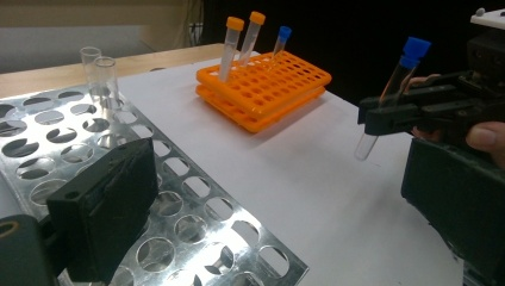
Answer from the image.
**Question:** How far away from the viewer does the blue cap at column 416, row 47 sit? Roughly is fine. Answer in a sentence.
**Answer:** The depth is 19 centimetres.

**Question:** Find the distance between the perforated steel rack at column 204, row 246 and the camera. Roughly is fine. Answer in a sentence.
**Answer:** The depth is 15 centimetres.

